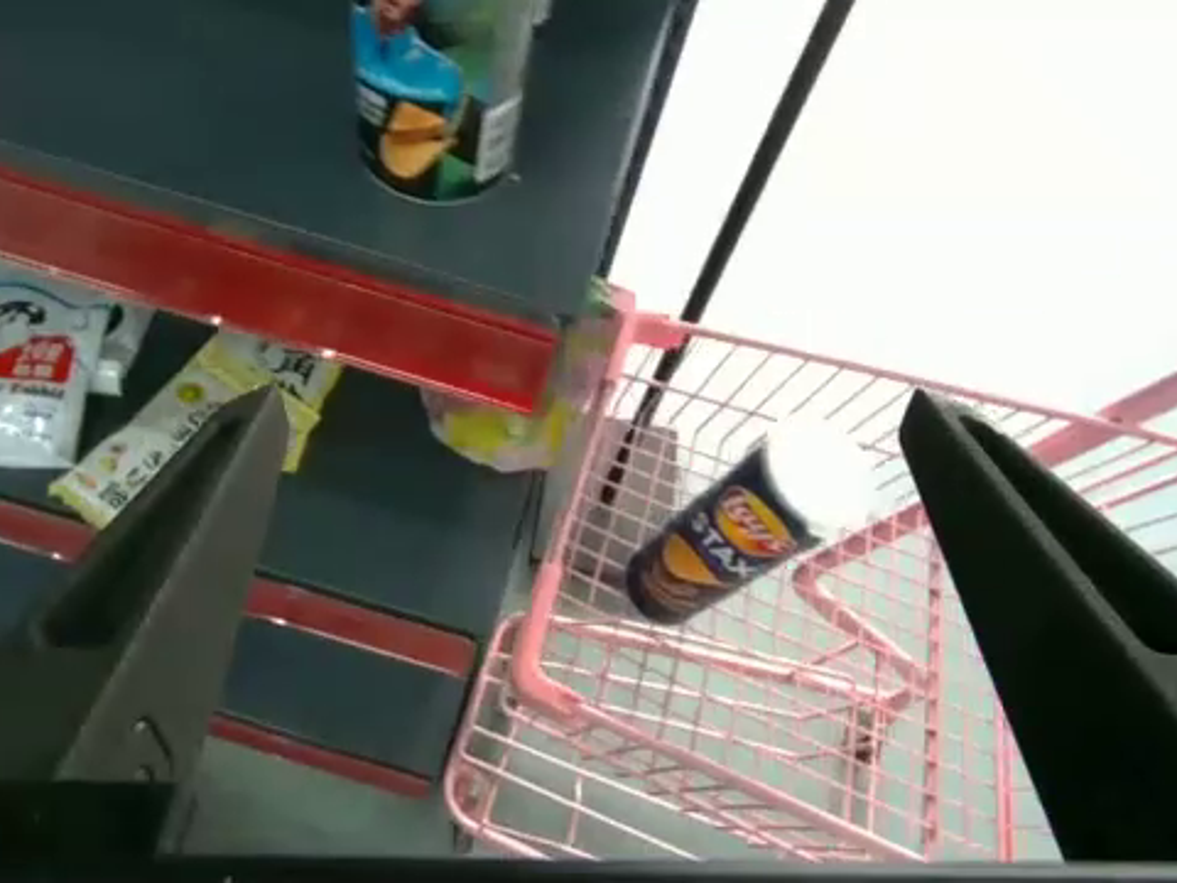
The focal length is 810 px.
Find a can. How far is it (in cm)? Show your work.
Position in the image: (442, 50)
Opposite edges: (356, 101), (521, 101)
Size in pixels = 521 − 356 = 165 px
Real size ≈ 6.2 cm
Depth = focal length × real size / size in pixels = 810 × 6.2 / 165 = 30.4 cm
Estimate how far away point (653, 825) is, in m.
1.102
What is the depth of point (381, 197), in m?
0.335
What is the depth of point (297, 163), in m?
0.339
